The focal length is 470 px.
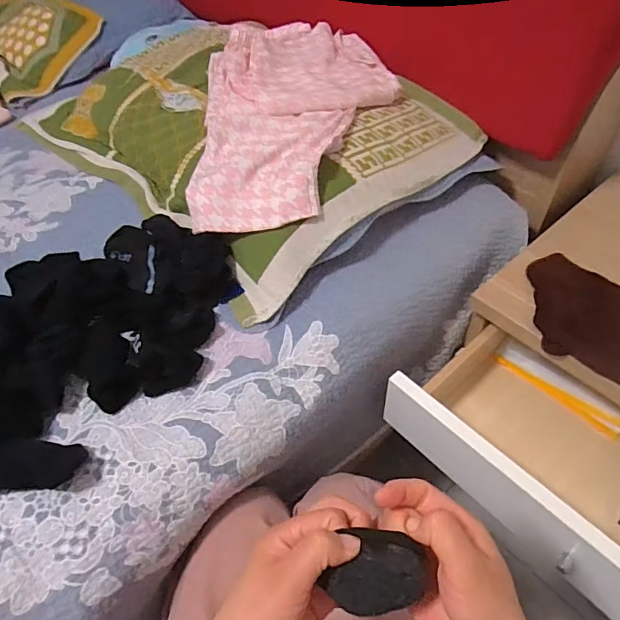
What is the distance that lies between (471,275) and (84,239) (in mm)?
551

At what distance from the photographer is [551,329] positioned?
1.846ft

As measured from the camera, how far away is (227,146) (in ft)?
2.06

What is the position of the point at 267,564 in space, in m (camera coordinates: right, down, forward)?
(-0.025, 0.155, 0.287)

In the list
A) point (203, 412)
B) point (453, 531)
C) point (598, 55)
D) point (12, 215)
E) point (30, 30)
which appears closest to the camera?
point (453, 531)

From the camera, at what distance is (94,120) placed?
837mm

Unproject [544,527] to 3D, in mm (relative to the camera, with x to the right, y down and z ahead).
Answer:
(250, 232, 504)

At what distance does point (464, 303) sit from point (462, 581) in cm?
44.7

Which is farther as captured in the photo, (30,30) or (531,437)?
(30,30)

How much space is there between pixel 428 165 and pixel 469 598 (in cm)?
52.1

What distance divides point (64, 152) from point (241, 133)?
41.2cm

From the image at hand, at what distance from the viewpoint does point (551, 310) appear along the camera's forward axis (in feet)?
1.88

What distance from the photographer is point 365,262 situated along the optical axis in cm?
61.9

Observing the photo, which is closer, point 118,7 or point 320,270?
point 320,270

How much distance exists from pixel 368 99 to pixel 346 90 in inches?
1.35

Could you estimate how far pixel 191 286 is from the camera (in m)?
0.58

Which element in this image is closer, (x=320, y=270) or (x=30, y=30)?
(x=320, y=270)

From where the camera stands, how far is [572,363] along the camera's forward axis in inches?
21.52

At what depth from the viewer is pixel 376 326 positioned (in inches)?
22.47

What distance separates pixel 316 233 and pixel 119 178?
1.326 feet

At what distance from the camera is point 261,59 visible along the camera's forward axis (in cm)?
74.8

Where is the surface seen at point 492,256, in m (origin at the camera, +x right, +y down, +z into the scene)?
(0.258, -0.075, 0.667)

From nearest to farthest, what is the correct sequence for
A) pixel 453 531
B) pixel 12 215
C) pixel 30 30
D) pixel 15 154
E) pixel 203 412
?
pixel 453 531 < pixel 203 412 < pixel 12 215 < pixel 15 154 < pixel 30 30
